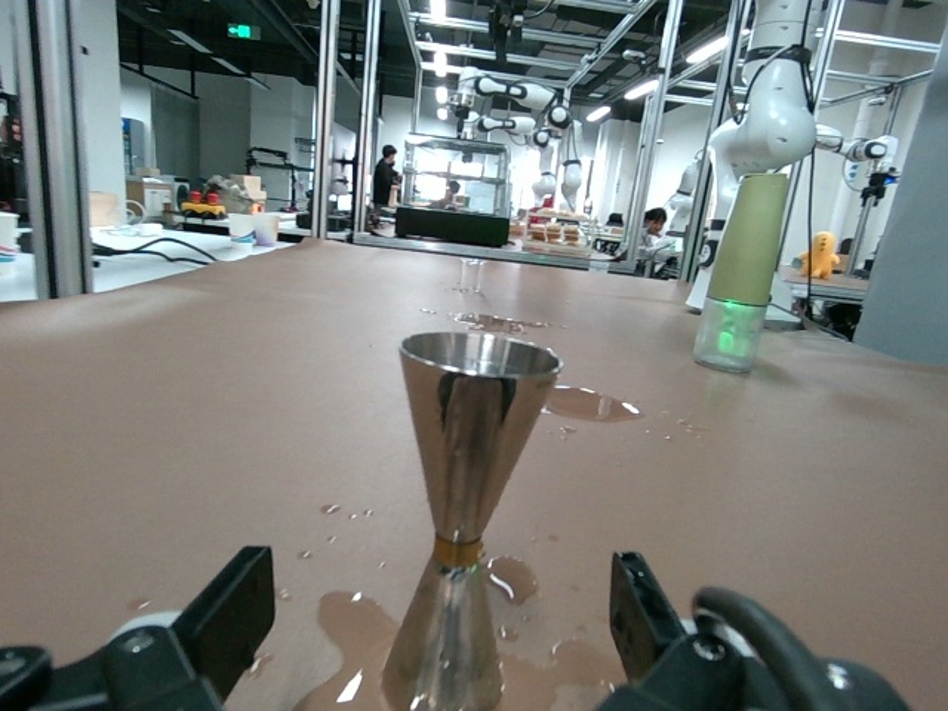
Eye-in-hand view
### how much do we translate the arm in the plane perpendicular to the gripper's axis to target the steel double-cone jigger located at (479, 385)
right 1.1 cm, up 5.8 cm

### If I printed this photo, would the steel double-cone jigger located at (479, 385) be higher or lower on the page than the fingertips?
higher

